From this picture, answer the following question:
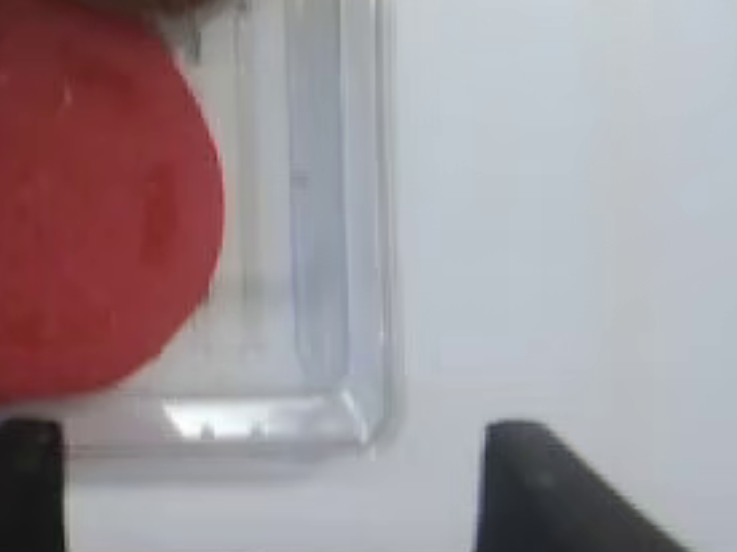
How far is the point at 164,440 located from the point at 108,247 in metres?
0.05

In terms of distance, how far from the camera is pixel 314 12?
0.28 meters

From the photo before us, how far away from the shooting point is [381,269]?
28.8cm

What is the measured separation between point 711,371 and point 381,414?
73 millimetres

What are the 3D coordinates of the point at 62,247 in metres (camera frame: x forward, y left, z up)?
(0.252, 0.060, 0.005)

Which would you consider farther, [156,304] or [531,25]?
[531,25]

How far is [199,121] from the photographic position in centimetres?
27.2

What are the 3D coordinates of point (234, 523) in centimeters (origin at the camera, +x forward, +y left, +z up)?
(28.8, 3.0, -5.5)

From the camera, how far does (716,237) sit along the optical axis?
0.29 metres

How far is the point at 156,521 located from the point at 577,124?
0.13 metres

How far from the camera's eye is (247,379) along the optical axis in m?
0.29

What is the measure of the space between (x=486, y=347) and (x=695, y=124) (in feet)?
0.22

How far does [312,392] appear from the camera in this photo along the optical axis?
0.943 ft

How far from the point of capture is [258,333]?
0.29 meters

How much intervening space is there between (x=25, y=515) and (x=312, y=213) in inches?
7.37

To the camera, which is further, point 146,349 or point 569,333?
point 569,333

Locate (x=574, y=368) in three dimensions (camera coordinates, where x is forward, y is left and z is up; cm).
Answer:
(29.1, -4.5, -2.0)

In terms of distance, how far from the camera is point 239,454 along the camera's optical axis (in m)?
0.29

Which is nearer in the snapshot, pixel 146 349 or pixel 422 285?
pixel 146 349

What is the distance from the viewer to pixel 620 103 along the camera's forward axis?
0.29m

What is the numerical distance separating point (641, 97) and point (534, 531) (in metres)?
0.20
